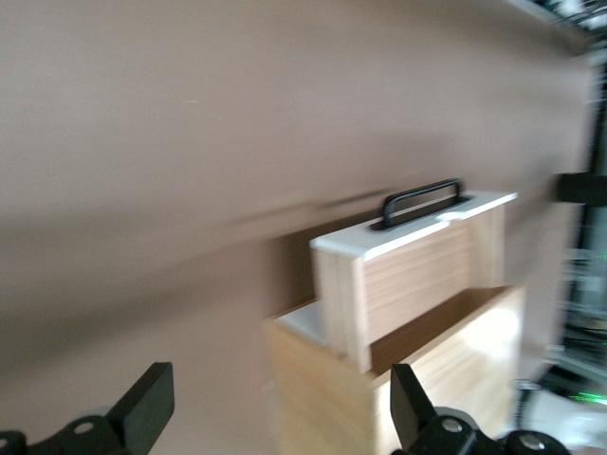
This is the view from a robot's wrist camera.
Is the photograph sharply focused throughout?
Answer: The photograph is noticeably blurred rather than sharply focused.
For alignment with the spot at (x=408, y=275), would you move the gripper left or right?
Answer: right
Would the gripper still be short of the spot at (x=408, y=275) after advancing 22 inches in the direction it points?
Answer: nope
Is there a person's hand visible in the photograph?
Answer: No, no person's hand is visible in the photograph.
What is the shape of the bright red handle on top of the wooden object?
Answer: The handle is not red; it is black and shaped like a low, raised bar.
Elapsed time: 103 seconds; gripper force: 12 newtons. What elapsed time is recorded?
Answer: 103 seconds.
